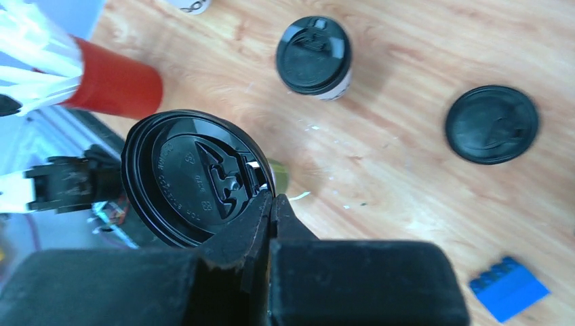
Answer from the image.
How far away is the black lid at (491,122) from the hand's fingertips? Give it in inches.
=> Something like 12.7 in.
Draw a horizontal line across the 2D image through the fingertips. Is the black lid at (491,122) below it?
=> No.
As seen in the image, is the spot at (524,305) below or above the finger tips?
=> In the image, the spot at (524,305) is below the finger tips.
